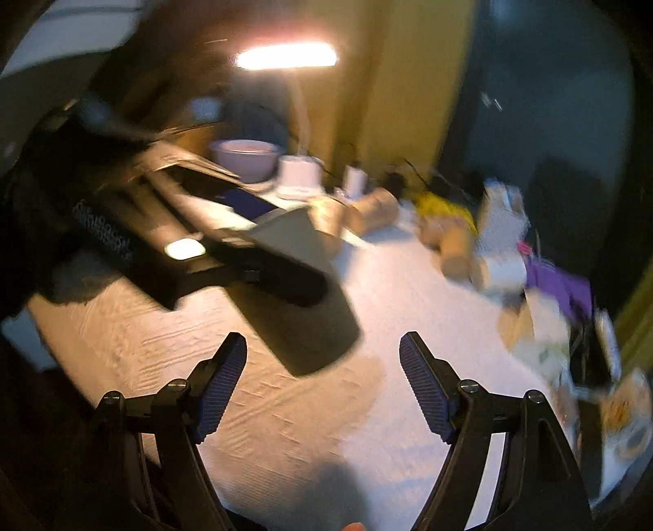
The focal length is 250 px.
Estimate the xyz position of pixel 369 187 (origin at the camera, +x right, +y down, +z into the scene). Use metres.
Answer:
(0.101, -0.176, 0.526)

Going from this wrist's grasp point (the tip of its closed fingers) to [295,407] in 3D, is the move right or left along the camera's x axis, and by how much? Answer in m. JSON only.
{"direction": "left", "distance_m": 0.023}

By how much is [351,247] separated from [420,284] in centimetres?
12.4

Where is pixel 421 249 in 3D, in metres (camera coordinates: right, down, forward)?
(0.181, -0.034, 0.437)

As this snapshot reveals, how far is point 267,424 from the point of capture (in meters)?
0.17

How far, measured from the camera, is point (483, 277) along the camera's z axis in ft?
1.10

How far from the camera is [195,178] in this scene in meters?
0.13

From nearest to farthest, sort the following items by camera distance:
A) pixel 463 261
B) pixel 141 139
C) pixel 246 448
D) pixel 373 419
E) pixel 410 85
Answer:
pixel 141 139 → pixel 246 448 → pixel 373 419 → pixel 463 261 → pixel 410 85

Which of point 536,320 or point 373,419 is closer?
point 373,419

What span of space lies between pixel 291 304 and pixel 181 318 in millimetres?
183

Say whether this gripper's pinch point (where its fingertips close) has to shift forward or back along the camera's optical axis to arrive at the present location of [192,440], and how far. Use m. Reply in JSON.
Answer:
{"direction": "back", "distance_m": 0.077}

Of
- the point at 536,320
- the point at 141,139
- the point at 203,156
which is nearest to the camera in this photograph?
the point at 141,139

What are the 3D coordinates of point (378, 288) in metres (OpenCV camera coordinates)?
(0.074, 0.028, 0.327)

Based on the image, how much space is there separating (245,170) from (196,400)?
19.44 inches

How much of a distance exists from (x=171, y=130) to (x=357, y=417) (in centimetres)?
55.9

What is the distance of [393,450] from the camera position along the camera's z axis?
0.16 meters

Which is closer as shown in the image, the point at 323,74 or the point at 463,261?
the point at 463,261

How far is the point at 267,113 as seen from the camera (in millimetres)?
509

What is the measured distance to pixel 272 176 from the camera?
534mm

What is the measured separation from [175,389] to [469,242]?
423 millimetres

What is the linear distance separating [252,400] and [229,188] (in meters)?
0.16

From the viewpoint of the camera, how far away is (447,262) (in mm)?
357

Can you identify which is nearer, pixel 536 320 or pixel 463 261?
pixel 536 320

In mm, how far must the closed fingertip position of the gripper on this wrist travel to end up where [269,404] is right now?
101

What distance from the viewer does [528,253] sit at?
15.98 inches

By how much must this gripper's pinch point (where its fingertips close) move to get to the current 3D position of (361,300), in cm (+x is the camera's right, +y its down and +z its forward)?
(4.6, 0.2, 17.4)

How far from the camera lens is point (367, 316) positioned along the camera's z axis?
0.28 m
